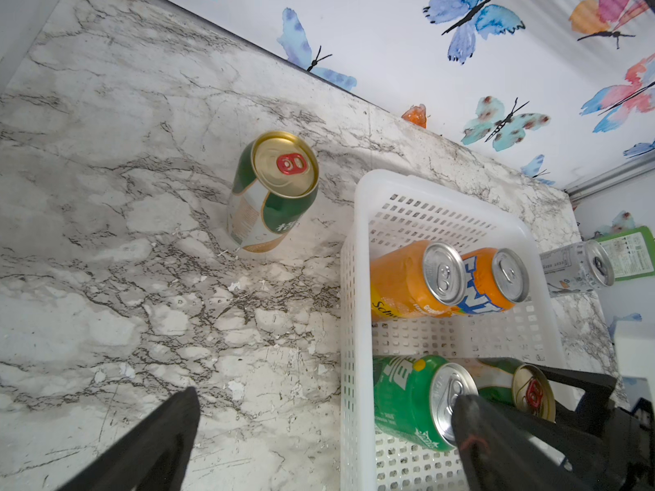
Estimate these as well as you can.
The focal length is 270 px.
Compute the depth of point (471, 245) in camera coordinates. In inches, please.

14.6in from the camera.

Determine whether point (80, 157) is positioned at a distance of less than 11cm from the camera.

no

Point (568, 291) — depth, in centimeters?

About 33.7cm from the camera.

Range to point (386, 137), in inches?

The depth is 17.4in.

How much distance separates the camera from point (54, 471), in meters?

It's 0.184m away.

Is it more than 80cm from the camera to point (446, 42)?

no

